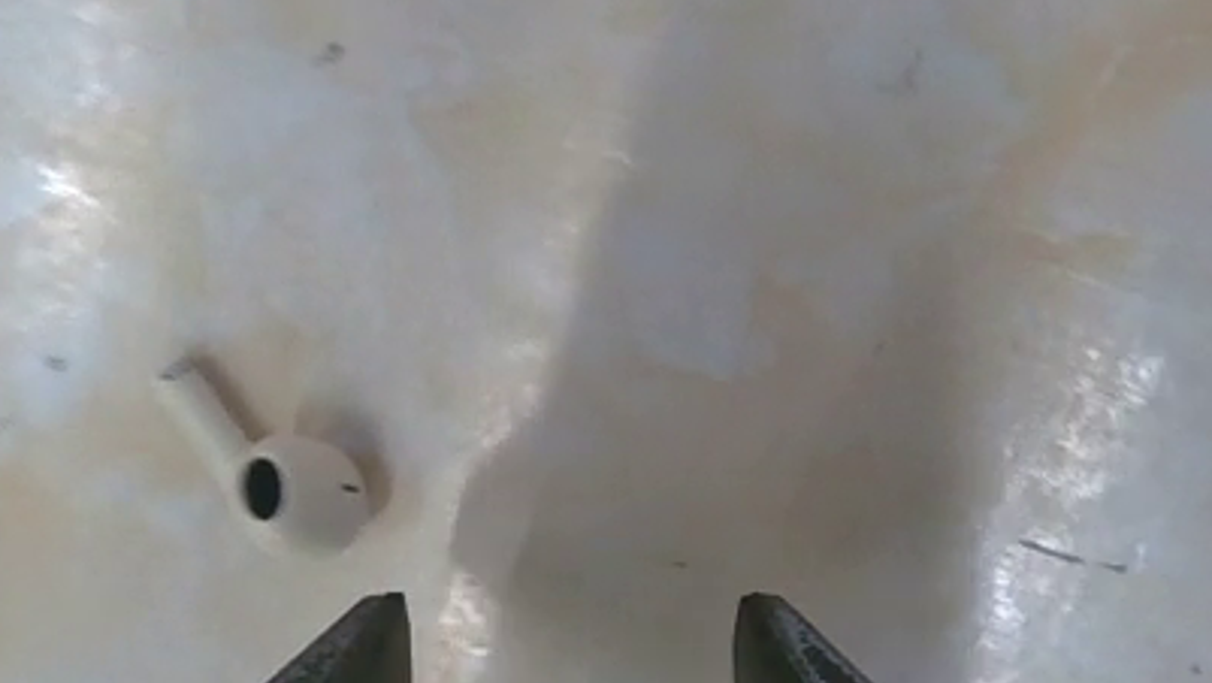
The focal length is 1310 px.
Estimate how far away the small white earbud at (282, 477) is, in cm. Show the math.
Physical span: about 3.1 cm
Opposite edges: (156, 391), (360, 531)
Span in pixels = sqrt((360 - 156)^2 + (531 - 391)^2) = 247 px
Depth = focal length * physical span / span in pixels = 1310 * 3.1 / 247 = 16.4 cm
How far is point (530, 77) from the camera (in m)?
0.149
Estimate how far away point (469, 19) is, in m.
0.149
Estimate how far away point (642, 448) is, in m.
0.158
